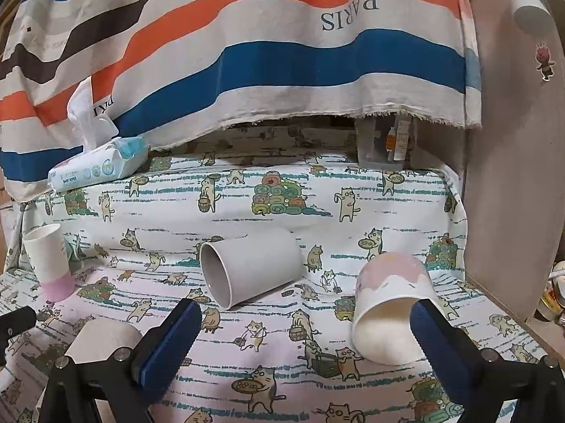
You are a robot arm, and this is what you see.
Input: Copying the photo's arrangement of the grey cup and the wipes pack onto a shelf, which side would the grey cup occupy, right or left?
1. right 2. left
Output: 1. right
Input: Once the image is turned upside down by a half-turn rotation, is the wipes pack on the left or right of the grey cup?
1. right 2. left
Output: 1. right
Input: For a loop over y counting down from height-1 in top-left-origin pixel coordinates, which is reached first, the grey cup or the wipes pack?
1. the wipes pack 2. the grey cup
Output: 2. the grey cup
